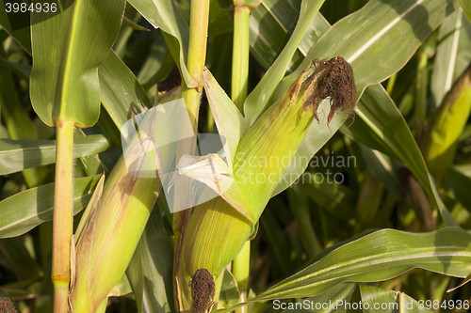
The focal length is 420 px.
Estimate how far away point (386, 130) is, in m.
0.506
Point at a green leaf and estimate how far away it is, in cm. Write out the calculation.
Pixel: (397, 139)
Edge pixels: (365, 90), (454, 224)
Span in the image = √((454 − 365)² + (224 − 90)²) = 161 px
Real span ≈ 19.2 cm
Depth = focal length × real span ÷ span in the image = 420 × 19.2 ÷ 161 = 50.1 cm
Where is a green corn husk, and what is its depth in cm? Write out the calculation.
Pixel: (257, 144)
Edge pixels: (184, 292), (321, 67)
Span in the image = √((321 − 184)² + (292 − 67)²) = 263 px
Real span ≈ 23.5 cm
Depth = focal length × real span ÷ span in the image = 420 × 23.5 ÷ 263 = 37.5 cm
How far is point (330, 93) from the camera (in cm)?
35.0
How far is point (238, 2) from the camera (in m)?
0.440
